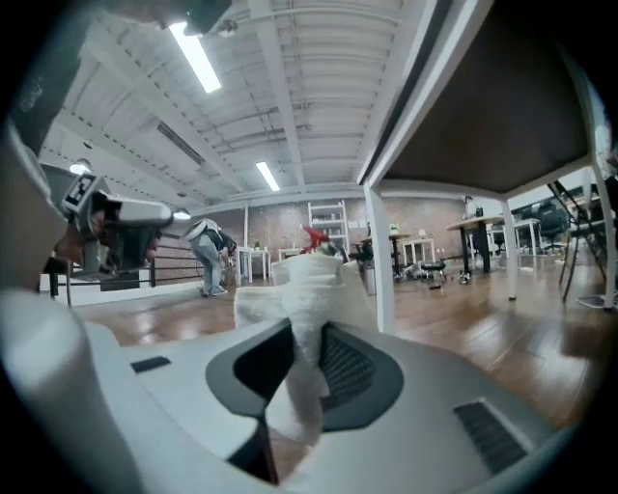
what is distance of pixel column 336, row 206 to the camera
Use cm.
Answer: 389.9 cm
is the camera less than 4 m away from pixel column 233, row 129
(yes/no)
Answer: yes
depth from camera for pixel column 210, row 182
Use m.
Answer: 3.805 m
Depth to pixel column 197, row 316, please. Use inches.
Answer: 39.4 in
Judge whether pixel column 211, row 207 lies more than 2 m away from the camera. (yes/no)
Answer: yes
